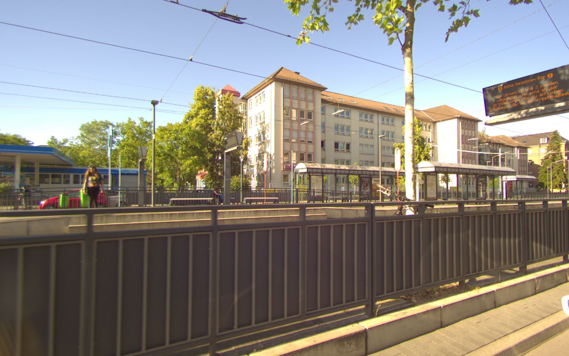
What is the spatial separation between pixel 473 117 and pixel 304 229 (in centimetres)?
7603

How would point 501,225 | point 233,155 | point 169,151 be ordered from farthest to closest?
1. point 233,155
2. point 169,151
3. point 501,225

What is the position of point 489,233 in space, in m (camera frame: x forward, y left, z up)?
(3.71, -2.56, -0.67)

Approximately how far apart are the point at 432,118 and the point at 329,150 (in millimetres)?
31733

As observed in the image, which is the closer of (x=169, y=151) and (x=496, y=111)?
(x=496, y=111)

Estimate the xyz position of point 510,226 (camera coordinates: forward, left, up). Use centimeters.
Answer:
(390, -297, -61)

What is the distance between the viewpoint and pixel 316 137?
4857 cm

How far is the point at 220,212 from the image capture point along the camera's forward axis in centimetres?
1187

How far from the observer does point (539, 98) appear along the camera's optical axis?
6.20 meters

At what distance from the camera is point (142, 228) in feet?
33.1

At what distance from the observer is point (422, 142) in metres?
57.4

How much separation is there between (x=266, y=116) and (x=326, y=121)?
48.7 feet

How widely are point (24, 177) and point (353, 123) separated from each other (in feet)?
177

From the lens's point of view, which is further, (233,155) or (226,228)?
(233,155)

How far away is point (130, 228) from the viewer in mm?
10081

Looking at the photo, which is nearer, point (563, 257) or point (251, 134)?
point (563, 257)

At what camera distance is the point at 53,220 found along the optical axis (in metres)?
9.26

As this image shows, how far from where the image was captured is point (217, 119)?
46.2 metres

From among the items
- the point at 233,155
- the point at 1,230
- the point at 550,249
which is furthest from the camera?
the point at 233,155

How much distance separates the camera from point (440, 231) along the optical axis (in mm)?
3205

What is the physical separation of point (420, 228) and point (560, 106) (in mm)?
5270

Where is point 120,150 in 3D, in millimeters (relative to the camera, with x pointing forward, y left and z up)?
(71327, 38915, 6135)

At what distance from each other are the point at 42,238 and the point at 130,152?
233ft
